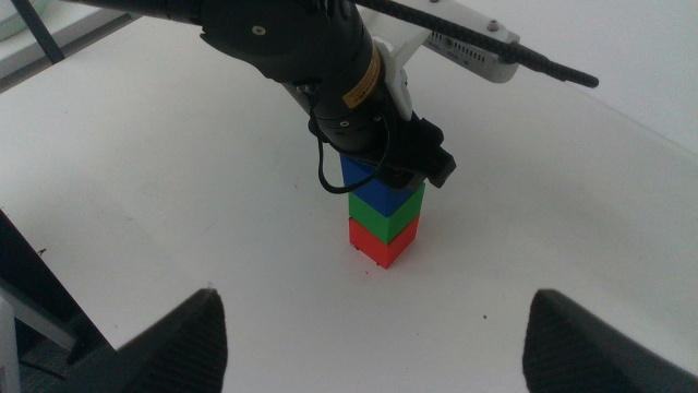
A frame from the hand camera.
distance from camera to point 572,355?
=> Approximately 96 millimetres
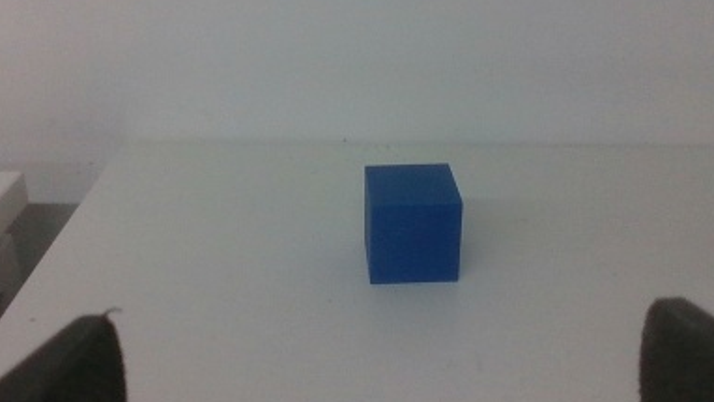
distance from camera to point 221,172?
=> Approximately 592 millimetres
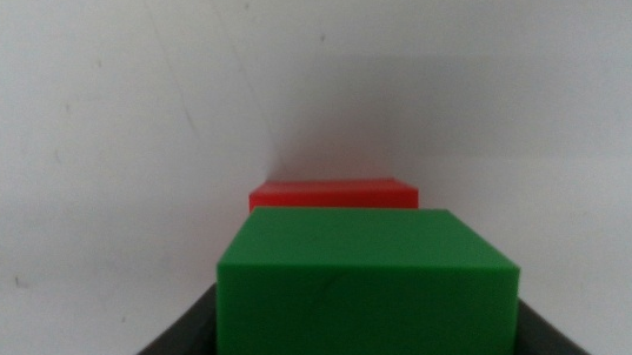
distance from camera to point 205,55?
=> Approximately 195 millimetres
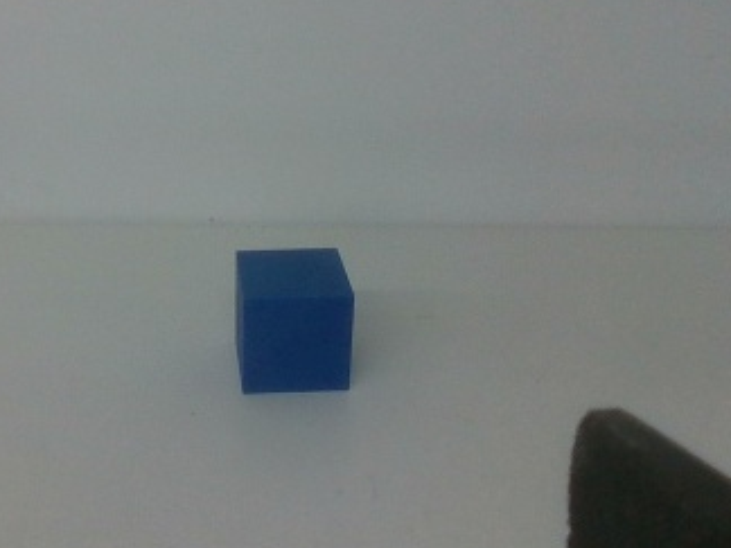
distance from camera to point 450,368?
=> Approximately 499 millimetres
